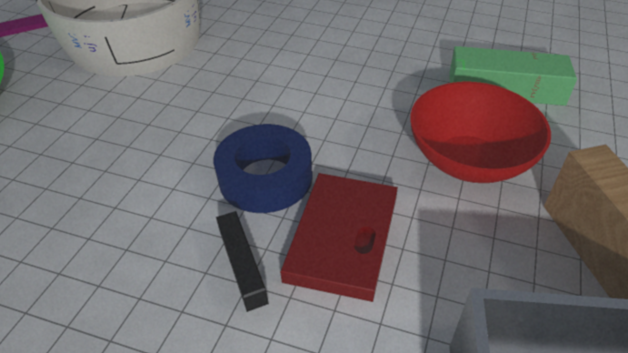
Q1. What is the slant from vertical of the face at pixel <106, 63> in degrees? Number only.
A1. 11

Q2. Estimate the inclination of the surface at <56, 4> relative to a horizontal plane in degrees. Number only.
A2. 85

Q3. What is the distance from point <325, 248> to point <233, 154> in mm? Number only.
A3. 82

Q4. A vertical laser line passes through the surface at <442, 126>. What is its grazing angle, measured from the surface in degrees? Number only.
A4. 46

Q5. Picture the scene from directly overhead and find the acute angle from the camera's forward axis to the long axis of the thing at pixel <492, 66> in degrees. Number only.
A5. 79

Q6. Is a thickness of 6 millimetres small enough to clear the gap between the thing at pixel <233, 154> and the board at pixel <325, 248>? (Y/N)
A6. N

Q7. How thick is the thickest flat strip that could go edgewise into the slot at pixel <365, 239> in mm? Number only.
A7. 10

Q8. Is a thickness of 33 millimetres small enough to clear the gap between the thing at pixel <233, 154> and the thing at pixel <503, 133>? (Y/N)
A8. Y

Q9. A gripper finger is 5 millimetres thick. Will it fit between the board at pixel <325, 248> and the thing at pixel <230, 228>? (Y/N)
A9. Y

